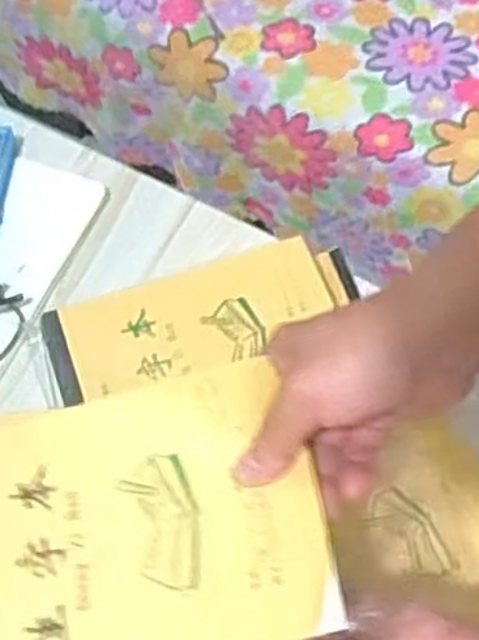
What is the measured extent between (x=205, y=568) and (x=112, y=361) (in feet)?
0.668

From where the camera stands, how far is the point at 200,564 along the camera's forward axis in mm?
373

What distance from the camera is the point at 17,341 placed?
1.892ft

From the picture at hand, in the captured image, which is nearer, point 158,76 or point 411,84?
point 411,84

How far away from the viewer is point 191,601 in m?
0.366

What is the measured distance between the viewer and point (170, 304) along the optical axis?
0.565 metres

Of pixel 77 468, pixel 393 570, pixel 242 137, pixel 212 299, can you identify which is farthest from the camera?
pixel 242 137

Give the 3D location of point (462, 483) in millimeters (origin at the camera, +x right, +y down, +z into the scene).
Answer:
(144, 106, 538)

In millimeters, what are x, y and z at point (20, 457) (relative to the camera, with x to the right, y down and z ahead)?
(-108, 68, 409)

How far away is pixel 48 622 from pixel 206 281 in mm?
264

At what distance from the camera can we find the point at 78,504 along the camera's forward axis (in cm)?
39.9

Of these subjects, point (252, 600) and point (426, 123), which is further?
point (426, 123)

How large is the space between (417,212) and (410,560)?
0.523m

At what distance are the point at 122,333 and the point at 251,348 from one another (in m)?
0.086

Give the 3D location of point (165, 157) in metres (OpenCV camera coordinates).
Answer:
(-0.103, -0.224, 1.148)

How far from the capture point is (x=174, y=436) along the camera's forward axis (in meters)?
0.397

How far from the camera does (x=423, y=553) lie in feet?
1.696

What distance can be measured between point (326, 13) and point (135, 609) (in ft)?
2.571

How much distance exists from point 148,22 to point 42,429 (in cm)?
70.2

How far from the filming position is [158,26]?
985mm

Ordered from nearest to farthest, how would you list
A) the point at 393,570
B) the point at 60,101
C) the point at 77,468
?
the point at 77,468
the point at 393,570
the point at 60,101

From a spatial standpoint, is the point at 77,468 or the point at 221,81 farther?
the point at 221,81

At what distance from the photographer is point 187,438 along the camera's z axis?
1.295ft
